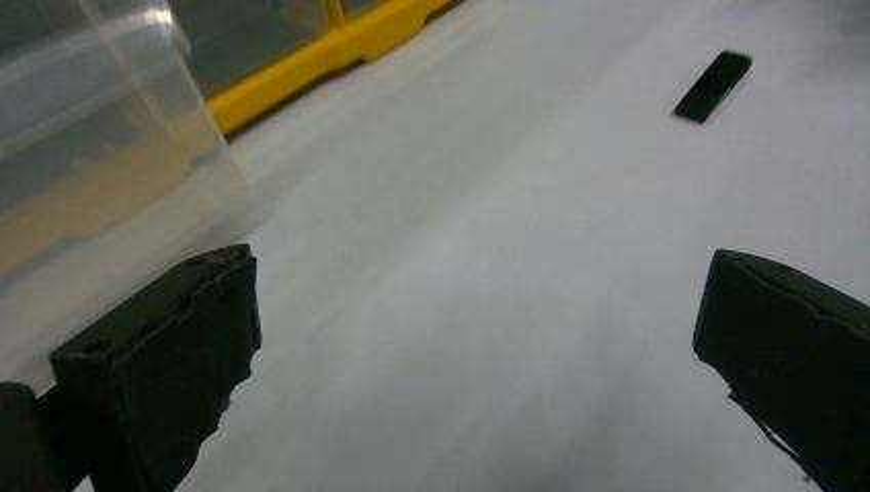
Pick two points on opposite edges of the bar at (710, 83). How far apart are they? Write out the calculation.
Physical size: about 1.8 cm
Opposite edges: (700, 75), (725, 96)
Size in the image = sqrt((725 - 700)^2 + (96 - 75)^2) = 33 px
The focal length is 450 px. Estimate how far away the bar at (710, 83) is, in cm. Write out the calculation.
Distance = focal length * physical size / size in the image = 450 * 1.8 / 33 = 24.5 cm
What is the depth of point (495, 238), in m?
0.195
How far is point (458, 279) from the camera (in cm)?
18.3
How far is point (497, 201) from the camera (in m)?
0.209
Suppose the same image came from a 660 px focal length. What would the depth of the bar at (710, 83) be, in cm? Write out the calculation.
Distance = focal length * physical size / size in the image = 660 * 1.8 / 33 = 36.0 cm
